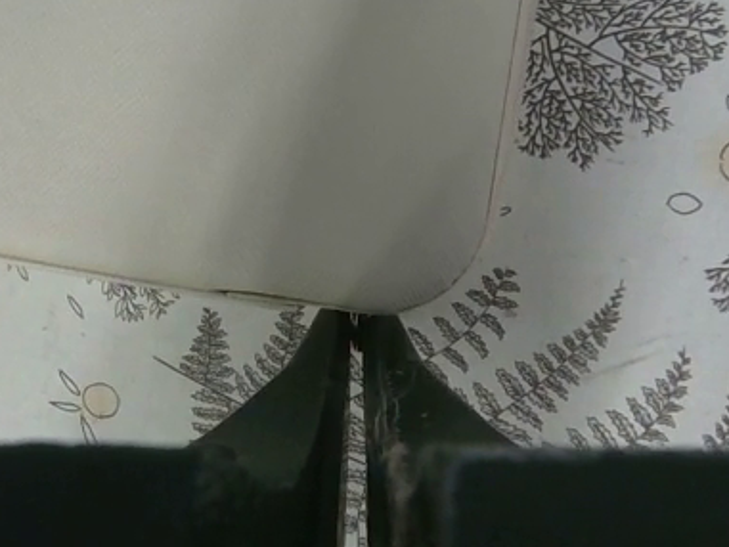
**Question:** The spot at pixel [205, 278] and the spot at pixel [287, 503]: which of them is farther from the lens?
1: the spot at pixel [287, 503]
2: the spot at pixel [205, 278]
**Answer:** 2

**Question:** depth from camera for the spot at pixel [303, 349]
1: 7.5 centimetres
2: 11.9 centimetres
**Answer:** 2

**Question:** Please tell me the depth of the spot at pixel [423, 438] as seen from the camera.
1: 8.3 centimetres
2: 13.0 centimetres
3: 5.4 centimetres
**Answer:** 1

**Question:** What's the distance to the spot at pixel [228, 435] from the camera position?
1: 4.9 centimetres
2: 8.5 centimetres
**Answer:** 2

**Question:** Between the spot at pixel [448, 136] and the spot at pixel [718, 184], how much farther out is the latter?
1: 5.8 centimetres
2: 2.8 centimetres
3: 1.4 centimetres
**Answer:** 2

